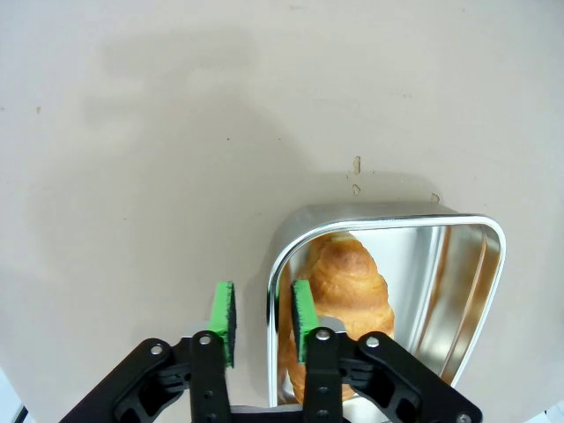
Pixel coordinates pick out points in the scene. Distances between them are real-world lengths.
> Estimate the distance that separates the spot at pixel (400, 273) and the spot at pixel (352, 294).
Best guess: 5.7 centimeters.
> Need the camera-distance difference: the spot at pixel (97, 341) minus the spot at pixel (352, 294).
Close to 3.7 centimeters.
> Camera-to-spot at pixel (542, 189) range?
That's 19.2 centimeters.
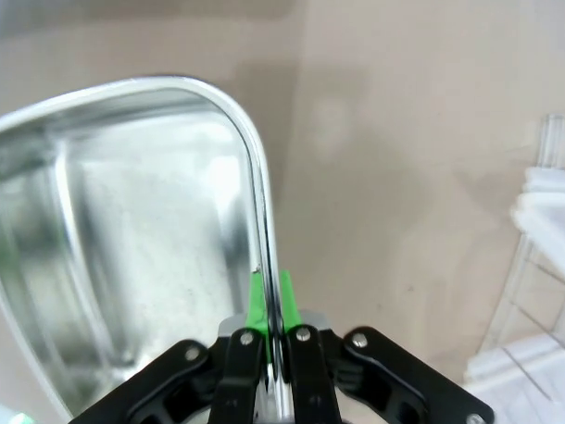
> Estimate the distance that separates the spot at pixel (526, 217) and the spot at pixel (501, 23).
Best guess: 14.2 centimeters.
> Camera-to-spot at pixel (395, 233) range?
That's 22.2 centimeters.
